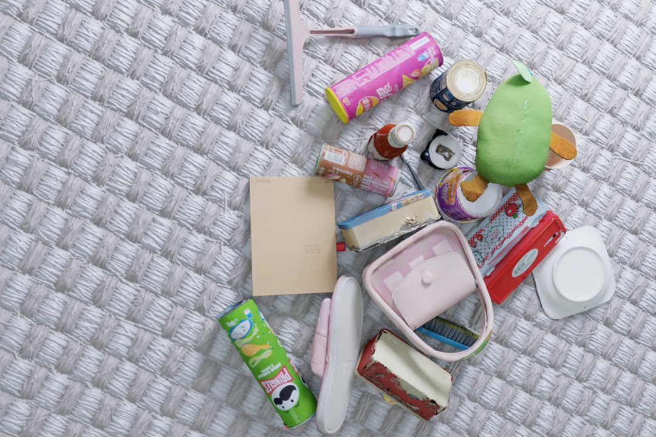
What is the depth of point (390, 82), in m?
0.959
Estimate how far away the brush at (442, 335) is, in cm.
103.0
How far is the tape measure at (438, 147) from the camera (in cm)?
103.4
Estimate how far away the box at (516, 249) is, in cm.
105.1
